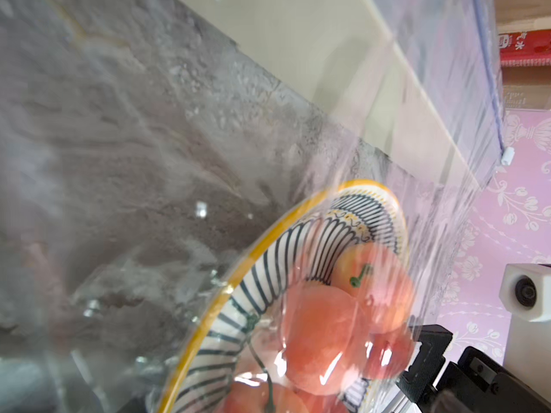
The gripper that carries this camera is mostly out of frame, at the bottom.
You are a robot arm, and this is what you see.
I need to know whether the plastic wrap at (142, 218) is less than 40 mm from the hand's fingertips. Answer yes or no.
No.
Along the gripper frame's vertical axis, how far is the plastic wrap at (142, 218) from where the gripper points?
Up by 52 mm.
